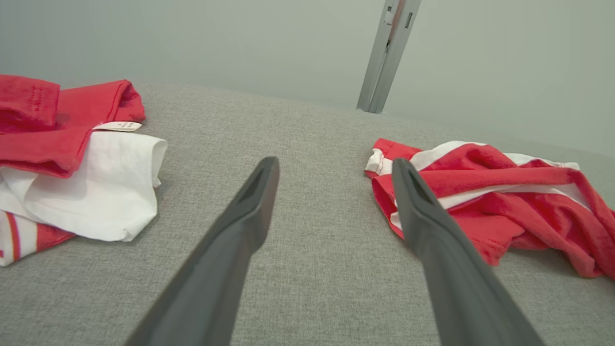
From where the picture was taken, the garment at (511, 207) is about 229 millimetres away.
In this image, the depth of point (514, 132) is roughly 774 millimetres.
In this image, the depth of point (431, 214) is roughly 76 millimetres.
Between point (608, 337) and the garment at (511, 207), the distance is 118 millimetres.
